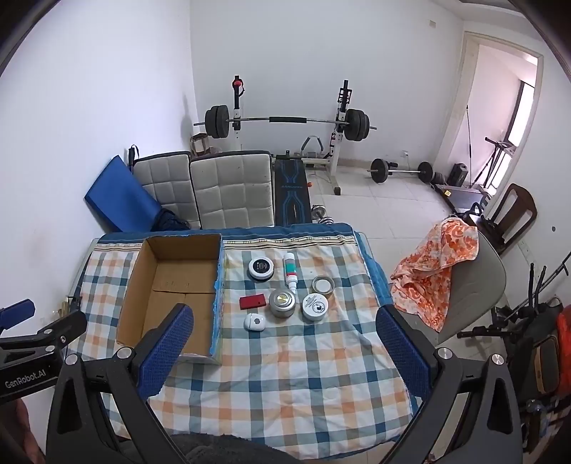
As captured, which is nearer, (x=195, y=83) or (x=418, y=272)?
(x=418, y=272)

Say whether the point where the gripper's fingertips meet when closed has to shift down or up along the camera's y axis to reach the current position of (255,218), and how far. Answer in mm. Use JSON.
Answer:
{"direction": "up", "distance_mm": 165}

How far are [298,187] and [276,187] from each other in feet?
0.655

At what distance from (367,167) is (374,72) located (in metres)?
1.254

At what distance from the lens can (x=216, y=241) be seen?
0.642m

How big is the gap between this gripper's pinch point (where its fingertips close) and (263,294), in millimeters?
515

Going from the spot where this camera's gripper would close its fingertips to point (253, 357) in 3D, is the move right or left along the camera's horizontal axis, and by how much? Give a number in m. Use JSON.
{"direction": "left", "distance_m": 0.078}

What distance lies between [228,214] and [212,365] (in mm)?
843

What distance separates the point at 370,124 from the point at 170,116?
209.9cm

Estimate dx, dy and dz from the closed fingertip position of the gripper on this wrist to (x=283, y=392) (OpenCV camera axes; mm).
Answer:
(0, 325, 313)

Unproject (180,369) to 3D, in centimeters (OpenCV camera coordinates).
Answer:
(-26.8, 33.0, 45.8)

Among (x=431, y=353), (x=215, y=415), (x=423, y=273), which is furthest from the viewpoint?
(x=423, y=273)

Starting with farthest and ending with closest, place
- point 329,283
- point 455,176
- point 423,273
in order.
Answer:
1. point 455,176
2. point 423,273
3. point 329,283

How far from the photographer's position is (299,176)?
2076mm

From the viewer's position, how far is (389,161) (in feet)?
8.352

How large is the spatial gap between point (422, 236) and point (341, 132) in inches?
52.40

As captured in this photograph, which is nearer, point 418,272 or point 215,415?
point 215,415

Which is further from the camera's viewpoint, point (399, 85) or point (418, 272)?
point (399, 85)

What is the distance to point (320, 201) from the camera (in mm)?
2115

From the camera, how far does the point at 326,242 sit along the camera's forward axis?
732 mm

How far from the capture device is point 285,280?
2.141ft

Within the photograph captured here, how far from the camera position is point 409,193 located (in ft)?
7.674

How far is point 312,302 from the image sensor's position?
57.8 cm

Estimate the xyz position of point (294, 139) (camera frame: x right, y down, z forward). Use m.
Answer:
(0.118, -1.137, 2.249)

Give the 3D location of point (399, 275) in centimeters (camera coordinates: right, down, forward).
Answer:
(60.6, 17.1, 103.0)

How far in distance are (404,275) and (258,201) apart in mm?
858

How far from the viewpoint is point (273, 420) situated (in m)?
0.389
